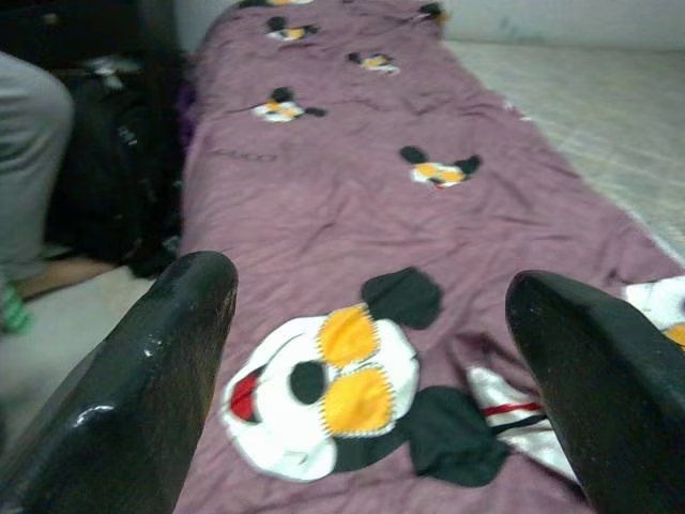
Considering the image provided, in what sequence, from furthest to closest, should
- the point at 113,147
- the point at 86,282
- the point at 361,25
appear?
the point at 361,25 > the point at 86,282 > the point at 113,147

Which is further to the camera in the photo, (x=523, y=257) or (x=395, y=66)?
(x=395, y=66)

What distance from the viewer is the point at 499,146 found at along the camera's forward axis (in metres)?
0.800

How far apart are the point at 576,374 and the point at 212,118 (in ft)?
2.753

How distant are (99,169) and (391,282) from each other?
0.703 m

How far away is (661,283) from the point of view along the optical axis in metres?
0.501

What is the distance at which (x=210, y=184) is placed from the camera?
0.667 metres

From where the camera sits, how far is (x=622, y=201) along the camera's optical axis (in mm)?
739

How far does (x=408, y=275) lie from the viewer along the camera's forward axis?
0.525 m

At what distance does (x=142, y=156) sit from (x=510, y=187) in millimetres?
779

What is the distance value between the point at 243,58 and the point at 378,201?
566 millimetres

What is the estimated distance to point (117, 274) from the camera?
105.1 centimetres

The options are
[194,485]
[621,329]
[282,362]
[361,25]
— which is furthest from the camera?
[361,25]

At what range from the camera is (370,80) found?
961 mm

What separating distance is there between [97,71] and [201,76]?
220mm

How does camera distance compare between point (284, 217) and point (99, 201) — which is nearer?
point (284, 217)

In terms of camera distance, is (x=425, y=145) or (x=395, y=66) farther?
(x=395, y=66)

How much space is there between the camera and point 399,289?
0.506 metres

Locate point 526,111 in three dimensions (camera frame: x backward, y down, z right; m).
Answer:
(-0.989, -0.331, 0.418)

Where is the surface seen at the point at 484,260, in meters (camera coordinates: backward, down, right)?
(-0.553, 0.005, 0.180)

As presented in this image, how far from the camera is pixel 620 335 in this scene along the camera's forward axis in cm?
6.7

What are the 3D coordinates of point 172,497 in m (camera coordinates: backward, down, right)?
(-0.072, 0.040, -0.028)

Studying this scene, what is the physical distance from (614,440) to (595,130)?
106.4cm
